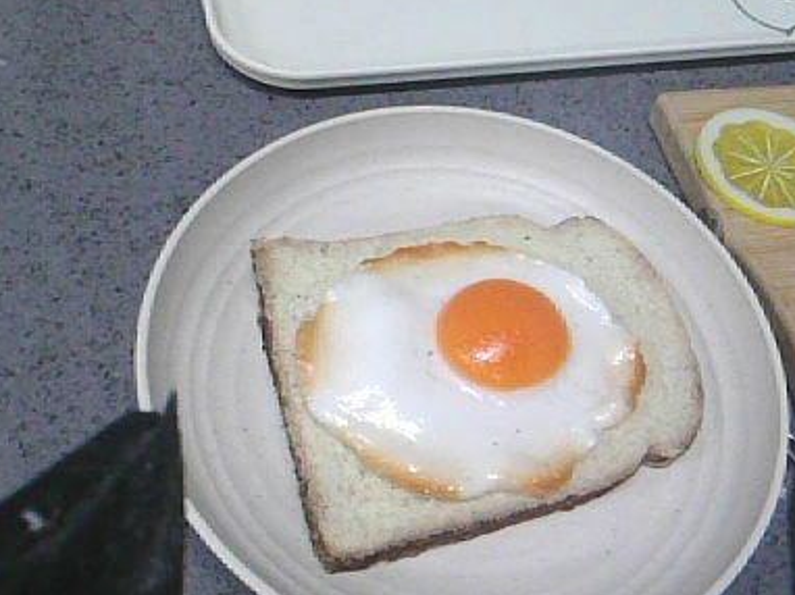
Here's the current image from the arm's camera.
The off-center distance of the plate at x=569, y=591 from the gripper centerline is 26 mm right.
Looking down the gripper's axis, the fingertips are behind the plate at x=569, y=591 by 142 mm.
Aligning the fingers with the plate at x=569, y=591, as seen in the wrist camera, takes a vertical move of 126 mm down.
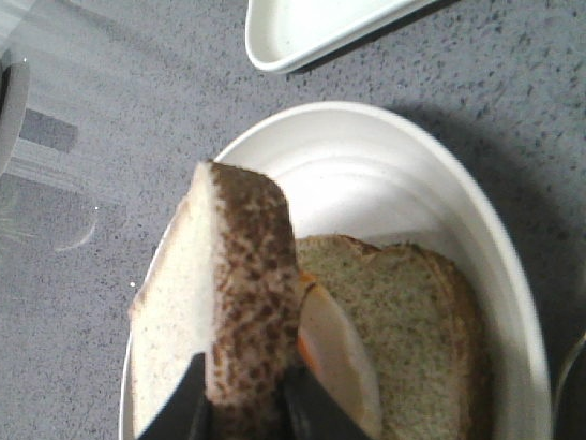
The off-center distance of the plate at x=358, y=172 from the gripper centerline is 40 mm right.
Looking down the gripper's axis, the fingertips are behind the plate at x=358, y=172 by 84 mm.
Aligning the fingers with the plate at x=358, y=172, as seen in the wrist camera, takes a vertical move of 30 mm up.
